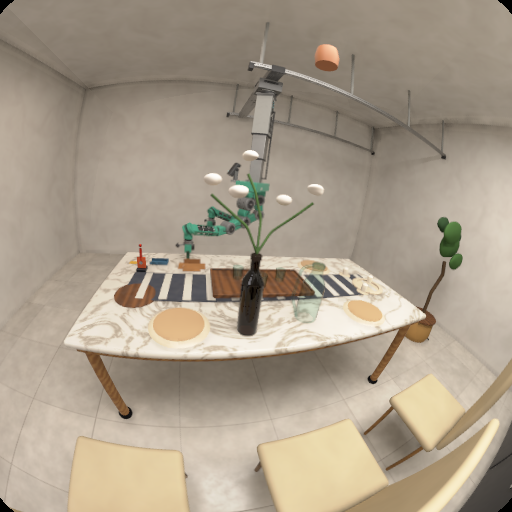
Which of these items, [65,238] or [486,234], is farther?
[65,238]

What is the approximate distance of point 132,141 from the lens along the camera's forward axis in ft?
8.601

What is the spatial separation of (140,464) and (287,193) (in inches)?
148.95

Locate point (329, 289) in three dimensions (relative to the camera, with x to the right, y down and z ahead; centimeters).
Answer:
(49.0, 22.3, 134.7)

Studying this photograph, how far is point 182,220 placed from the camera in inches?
130.77

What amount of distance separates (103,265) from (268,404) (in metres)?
3.046

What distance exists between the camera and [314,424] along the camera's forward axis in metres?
1.095

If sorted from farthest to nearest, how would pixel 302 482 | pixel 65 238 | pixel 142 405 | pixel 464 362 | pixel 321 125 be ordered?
pixel 321 125 > pixel 65 238 > pixel 464 362 > pixel 142 405 > pixel 302 482

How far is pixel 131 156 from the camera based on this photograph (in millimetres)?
2711

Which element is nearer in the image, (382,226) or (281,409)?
(281,409)

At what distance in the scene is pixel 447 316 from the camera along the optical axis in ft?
6.838

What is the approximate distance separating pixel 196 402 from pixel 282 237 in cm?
313.1

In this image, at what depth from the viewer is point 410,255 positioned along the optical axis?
2879mm

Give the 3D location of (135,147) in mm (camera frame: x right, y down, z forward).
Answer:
(-1902, -1712, 2674)

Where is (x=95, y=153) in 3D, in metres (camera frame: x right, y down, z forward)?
(-2.633, -1.682, 2.497)

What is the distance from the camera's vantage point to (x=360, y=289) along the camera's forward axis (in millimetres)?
1378

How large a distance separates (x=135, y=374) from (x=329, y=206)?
3.950 meters

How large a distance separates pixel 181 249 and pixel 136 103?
2639mm

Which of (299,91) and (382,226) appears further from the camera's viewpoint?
(382,226)

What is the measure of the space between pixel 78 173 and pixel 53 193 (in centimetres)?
69.6

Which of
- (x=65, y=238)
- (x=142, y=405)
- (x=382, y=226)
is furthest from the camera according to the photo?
(x=382, y=226)

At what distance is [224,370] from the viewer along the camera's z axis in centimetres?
150.8

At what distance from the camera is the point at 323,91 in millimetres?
2444
